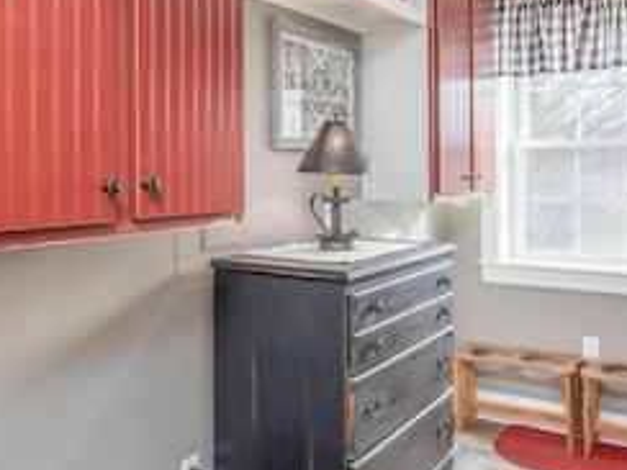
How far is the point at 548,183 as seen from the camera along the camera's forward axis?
11.9 ft

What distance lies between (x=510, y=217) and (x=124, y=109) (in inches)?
110

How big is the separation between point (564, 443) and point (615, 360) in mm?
477

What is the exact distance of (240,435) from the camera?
2.07 metres

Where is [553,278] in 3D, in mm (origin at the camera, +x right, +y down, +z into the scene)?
(1230, 213, 3531)

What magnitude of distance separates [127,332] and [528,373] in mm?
2475

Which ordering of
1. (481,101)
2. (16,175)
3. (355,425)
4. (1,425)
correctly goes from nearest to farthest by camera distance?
(16,175) → (1,425) → (355,425) → (481,101)

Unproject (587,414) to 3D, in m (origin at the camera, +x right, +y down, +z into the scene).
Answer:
(1.28, 0.83, 3.27)

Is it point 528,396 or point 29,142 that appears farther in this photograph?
point 528,396

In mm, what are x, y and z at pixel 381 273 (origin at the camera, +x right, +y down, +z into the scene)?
(193, 103, 1946)

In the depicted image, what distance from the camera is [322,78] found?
2468mm

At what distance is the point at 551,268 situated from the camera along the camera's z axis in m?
3.53

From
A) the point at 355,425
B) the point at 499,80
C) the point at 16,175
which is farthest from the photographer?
the point at 499,80

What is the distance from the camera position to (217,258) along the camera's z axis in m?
2.09

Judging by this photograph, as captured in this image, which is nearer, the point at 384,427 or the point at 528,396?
the point at 384,427

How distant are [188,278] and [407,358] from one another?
70cm

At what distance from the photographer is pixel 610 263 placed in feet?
11.4

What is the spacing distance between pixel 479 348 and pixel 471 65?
5.13 feet

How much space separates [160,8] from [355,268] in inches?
32.9

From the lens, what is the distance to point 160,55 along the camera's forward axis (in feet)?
4.53

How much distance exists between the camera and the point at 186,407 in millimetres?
2063

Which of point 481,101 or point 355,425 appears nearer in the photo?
point 355,425

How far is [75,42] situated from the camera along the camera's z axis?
1.20 metres
